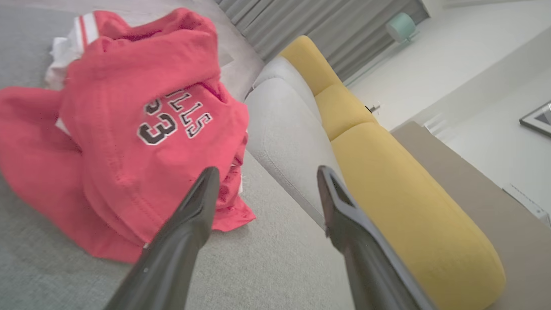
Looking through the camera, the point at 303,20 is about 3.31 m away.
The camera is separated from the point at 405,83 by 2.31 m.
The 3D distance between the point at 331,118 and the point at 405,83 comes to 0.91 m.
